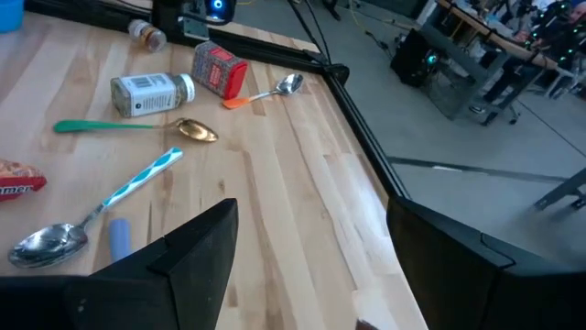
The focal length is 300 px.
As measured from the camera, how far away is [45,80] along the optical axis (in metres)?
0.412

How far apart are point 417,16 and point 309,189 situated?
6.046 m

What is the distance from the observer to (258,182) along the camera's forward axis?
1.381 ft

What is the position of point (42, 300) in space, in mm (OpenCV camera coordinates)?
(-30, 16, 35)

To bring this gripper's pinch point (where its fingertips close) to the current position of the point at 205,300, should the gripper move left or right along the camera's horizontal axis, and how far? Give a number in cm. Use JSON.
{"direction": "left", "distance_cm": 3.3}

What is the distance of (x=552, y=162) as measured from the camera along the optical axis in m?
3.321

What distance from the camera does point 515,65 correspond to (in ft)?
9.666

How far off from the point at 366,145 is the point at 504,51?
3036 millimetres

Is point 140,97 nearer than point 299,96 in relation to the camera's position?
Yes

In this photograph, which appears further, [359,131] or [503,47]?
[503,47]

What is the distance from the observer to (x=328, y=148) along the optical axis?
1.754 feet

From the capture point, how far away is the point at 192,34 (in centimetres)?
60.5

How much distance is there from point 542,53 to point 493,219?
5.842 feet

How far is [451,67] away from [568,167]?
1.751 m

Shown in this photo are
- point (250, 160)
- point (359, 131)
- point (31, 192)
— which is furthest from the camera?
point (359, 131)

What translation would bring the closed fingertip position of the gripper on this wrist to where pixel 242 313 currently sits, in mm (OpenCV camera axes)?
(-60, 132, 187)

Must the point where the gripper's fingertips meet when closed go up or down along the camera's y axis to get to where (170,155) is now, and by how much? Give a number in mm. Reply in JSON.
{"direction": "up", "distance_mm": 29}

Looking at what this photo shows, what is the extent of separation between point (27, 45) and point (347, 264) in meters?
0.570

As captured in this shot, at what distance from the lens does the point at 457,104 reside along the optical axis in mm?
3188

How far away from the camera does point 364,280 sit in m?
0.371

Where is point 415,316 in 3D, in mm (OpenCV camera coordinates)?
(150, 187, 360)

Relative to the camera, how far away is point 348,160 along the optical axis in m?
0.531

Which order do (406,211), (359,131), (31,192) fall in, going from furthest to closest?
(359,131) > (31,192) > (406,211)

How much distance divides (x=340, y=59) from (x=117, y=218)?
10.790 feet

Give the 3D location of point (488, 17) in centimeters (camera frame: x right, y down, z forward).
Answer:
(203.8, -150.3, 305.1)

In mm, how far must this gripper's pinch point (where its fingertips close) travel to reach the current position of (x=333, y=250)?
296

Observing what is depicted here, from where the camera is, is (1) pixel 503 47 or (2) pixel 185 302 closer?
(2) pixel 185 302
